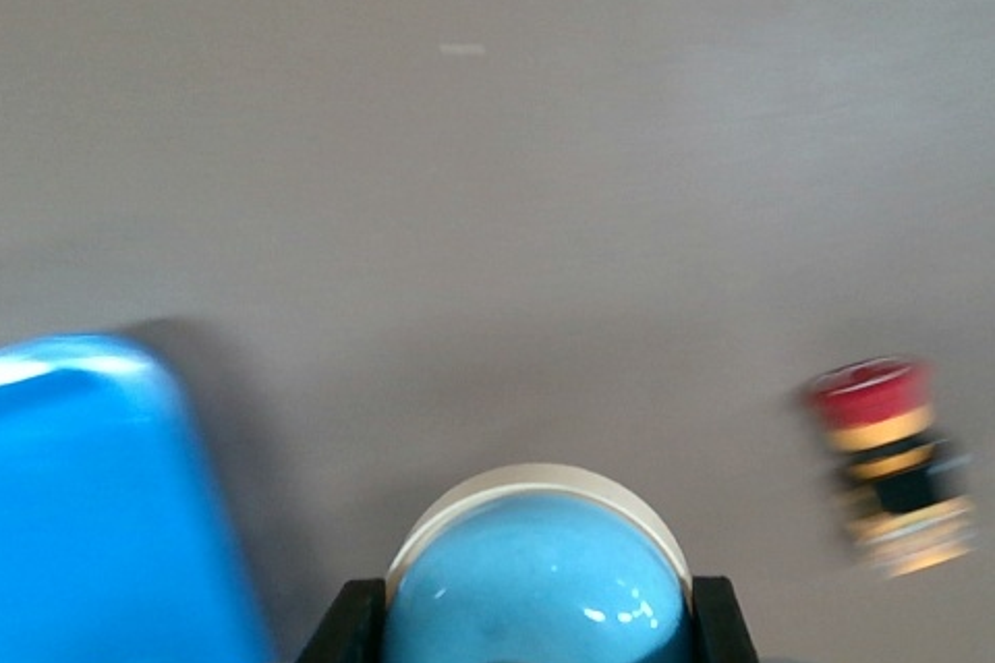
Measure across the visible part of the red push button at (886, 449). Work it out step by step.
Physical span ≈ 8.2 cm
Edge pixels: (856, 364), (929, 567)
Span in pixels = √((929 - 856)² + (567 - 364)²) = 216 px
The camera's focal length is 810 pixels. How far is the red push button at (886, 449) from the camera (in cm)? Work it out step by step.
Distance from the camera = focal length × physical span / span in pixels = 810 × 8.2 / 216 = 30.7 cm
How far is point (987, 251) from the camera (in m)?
0.320
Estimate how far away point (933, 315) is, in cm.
32.4
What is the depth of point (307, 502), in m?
0.344
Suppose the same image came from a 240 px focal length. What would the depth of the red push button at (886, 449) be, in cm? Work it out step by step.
Distance from the camera = focal length × physical span / span in pixels = 240 × 8.2 / 216 = 9.1 cm
